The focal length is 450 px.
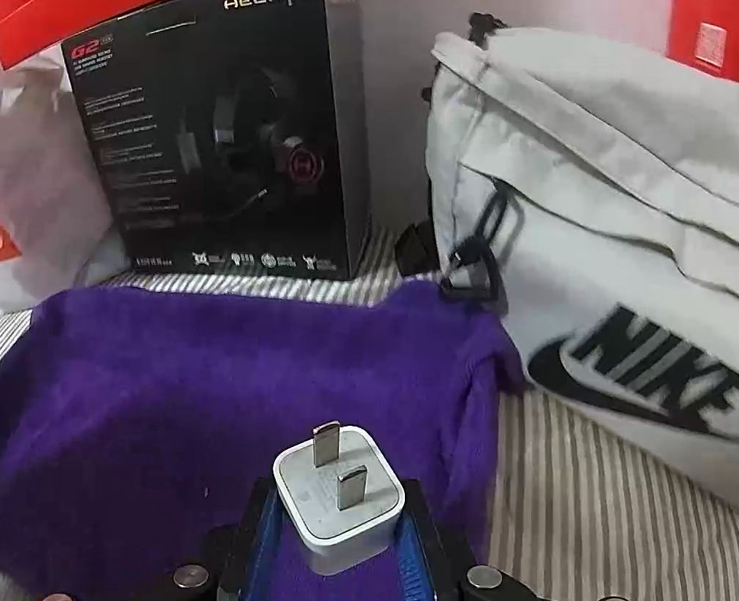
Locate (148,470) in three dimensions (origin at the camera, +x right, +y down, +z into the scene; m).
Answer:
(-0.122, 0.090, 0.212)

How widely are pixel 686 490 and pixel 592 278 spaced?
138 millimetres

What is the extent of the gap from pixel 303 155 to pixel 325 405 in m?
0.17

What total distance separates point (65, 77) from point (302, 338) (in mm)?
355

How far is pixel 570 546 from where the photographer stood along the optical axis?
0.577 feet

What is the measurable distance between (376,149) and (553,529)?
316 mm

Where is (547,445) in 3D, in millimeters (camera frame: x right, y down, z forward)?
(99, 76, 223)

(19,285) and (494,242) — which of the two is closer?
(494,242)

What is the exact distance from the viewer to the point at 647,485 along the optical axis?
19.8cm

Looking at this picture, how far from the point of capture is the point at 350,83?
0.29m

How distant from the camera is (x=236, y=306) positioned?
0.28 m

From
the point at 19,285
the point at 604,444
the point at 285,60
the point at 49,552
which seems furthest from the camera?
the point at 19,285

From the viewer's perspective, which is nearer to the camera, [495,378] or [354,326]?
[495,378]

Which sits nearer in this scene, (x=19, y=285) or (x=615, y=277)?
(x=615, y=277)

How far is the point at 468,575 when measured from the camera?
0.226ft

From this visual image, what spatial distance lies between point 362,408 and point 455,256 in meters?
0.10

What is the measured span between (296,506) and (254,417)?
0.523 feet

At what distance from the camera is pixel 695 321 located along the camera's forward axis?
159 millimetres

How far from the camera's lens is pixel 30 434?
9.04 inches

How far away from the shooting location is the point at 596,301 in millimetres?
187

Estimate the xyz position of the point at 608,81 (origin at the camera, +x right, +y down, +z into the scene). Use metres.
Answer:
(0.112, -0.107, 0.172)

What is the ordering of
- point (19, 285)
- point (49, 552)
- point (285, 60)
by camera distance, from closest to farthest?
point (49, 552) < point (285, 60) < point (19, 285)

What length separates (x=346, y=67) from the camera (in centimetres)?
28.0
